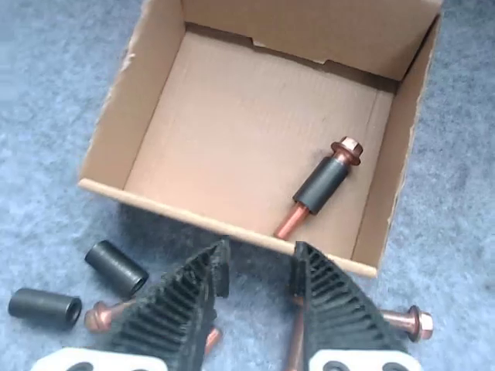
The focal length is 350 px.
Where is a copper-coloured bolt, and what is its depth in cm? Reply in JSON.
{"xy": [416, 322], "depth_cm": 19.5}
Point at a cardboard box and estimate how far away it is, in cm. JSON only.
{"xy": [226, 108], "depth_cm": 23.1}
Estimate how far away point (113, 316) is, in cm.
20.0
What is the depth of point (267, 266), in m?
0.21
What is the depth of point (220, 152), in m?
0.23
